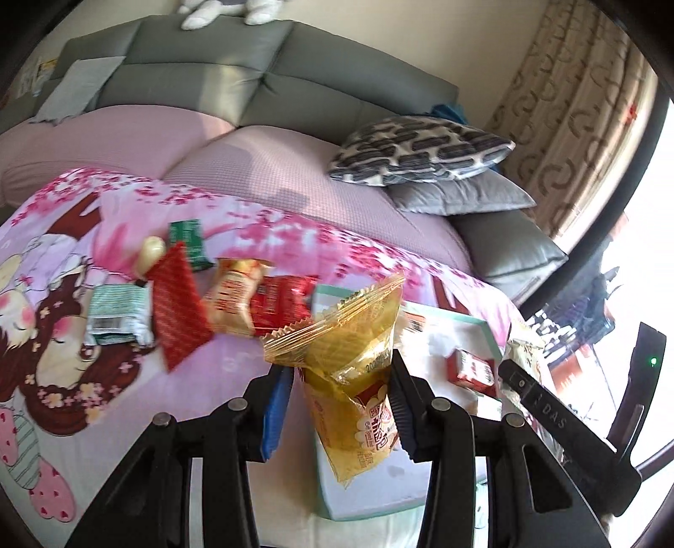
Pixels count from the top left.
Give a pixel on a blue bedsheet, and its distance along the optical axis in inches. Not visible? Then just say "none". none
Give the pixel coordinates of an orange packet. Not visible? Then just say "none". (236,295)
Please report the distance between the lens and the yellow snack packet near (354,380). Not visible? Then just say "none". about 4.0 in
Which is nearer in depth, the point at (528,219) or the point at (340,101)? the point at (528,219)
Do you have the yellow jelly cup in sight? no
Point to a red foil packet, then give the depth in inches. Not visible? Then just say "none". (177,308), 7.9 in
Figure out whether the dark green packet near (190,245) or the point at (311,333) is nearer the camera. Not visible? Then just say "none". the point at (311,333)
